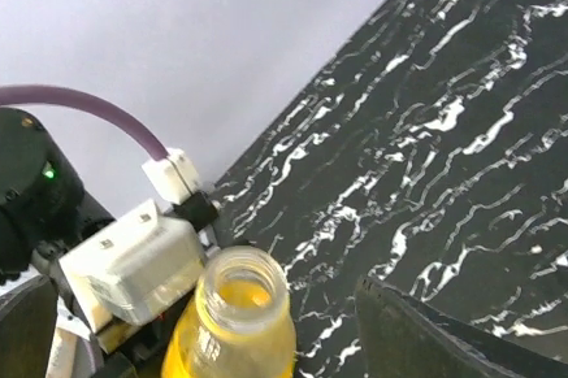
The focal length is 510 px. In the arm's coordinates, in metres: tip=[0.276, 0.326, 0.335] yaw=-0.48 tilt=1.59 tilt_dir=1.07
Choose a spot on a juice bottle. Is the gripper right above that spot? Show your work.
Juice bottle: pixel (228, 365)
Where the gripper would land: (257, 314)
Offset right in the picture: about -0.026 m
Offset up in the picture: about -0.004 m
Picture right, in the arm's axes = (cos(yaw), sin(yaw)) = (cos(-0.48), sin(-0.48)) = (0.887, -0.462)
Picture up, in the arm's axes = (-sin(yaw), cos(yaw)) = (0.462, 0.887)
Move = offset right * picture right + offset up * picture up = -0.026 * (0.887, -0.462) + (-0.004) * (0.462, 0.887) = (-0.025, 0.008) m
New position = tip + move = (0.276, 0.326) + (-0.025, 0.008) = (0.251, 0.334) m
Length of the move = sqrt((-0.025)^2 + 0.008^2) = 0.026 m
Lined up (within 0.02 m)? 0.026 >= 0.02, so no
